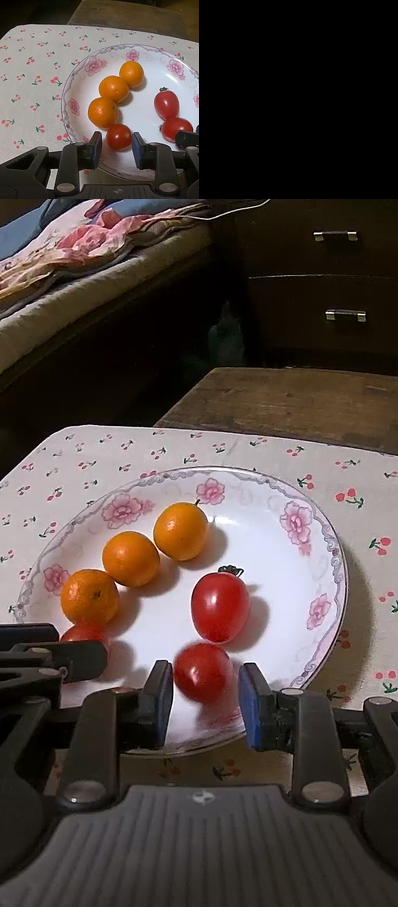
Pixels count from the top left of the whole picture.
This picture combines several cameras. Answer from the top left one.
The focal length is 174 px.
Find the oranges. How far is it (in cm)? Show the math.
Position in the image: (114, 88)
Edges: (100, 82), (128, 94)
Span in the image = √((128 - 100)² + (94 - 82)²) = 30 px
Real span ≈ 3.6 cm
Distance from the camera = focal length × real span / span in the image = 174 × 3.6 / 30 = 20.9 cm
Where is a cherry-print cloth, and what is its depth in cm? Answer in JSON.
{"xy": [14, 88], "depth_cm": 22.2}
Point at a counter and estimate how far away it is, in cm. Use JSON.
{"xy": [130, 37], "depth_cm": 29.7}
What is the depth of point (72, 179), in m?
0.07
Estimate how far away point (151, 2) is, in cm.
90.7
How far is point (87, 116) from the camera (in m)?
0.20
